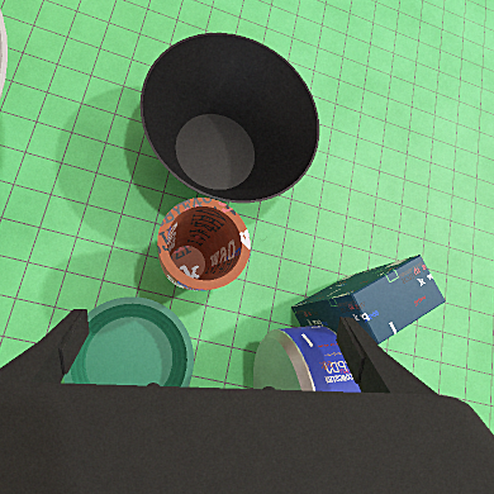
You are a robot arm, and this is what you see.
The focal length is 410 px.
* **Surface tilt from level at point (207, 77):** 61°
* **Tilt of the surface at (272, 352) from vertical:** 0°
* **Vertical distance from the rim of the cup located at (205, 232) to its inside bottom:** 5.6 cm
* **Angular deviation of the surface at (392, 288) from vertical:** 90°
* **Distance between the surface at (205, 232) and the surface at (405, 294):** 11.6 cm
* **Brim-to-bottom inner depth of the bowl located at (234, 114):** 4.8 cm
